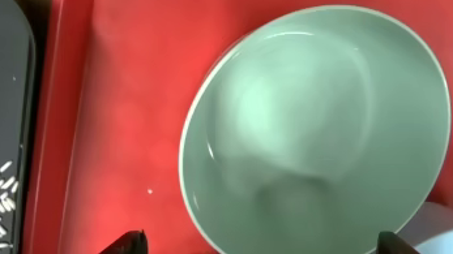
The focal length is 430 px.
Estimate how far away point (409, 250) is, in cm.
8.1
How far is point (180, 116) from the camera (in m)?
0.20
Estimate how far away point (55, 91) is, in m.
0.17
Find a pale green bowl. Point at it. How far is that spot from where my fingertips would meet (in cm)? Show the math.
Where the fingertips would meet: at (260, 253), depth ≈ 9.5 cm
Pale green bowl: at (317, 129), depth ≈ 22.0 cm
Ahead = object depth - fingertip depth = 22.0 - 9.5 = 12.5 cm
Right of the fingertips ≈ 2.9 cm
Down from the fingertips ≈ -2.1 cm
Distance = sqrt(ahead^2 + right^2 + down^2) = sqrt(12.5^2 + 2.9^2 + (-2.1)^2) = 13.0 cm
